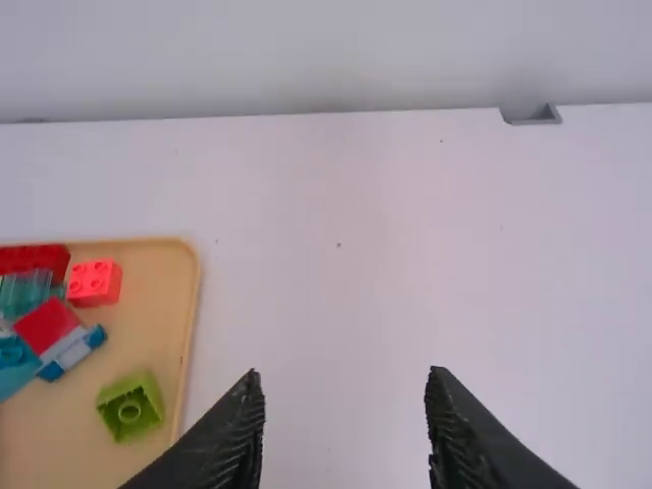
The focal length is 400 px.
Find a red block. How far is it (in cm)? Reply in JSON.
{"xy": [96, 280], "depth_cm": 31.5}
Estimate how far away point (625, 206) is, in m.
0.381
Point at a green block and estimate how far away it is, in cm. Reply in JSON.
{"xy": [129, 404], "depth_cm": 25.9}
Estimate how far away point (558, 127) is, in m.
0.443
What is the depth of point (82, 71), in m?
0.431
